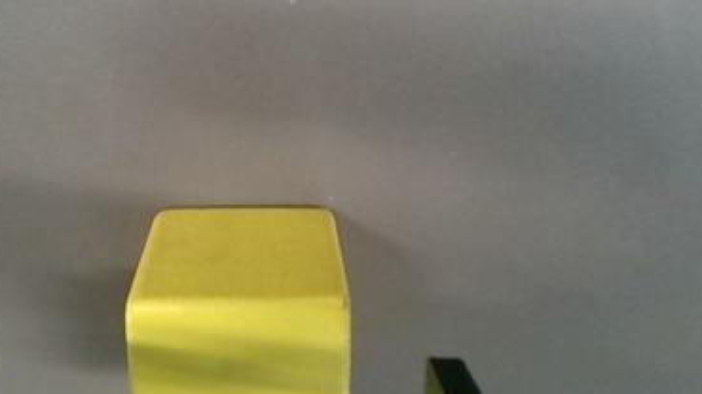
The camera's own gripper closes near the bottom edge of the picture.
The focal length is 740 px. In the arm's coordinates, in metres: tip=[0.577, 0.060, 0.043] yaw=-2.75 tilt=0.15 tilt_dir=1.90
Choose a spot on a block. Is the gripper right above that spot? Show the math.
Block: at (240, 341)
Where the gripper would land: (216, 375)
Gap right in the picture ≈ 0.005 m
Gap up in the picture ≈ 0.008 m
Picture right, in the arm's axes = (cos(yaw), sin(yaw)) = (cos(-2.75), sin(-2.75)) = (-0.924, -0.382)
Picture up, in the arm's axes = (-sin(yaw), cos(yaw)) = (0.382, -0.924)
Move = gap right × picture right + gap up × picture up = 0.005 × (-0.924, -0.382) + 0.008 × (0.382, -0.924) = (-0.002, -0.009) m
Goal = tip + move = (0.577, 0.060) + (-0.002, -0.009) = (0.575, 0.051) m
Length of the move = √((-0.002)² + (-0.009)²) = 0.009 m
Lined up (within 0.02 m)? 0.009 < 0.02, so yes
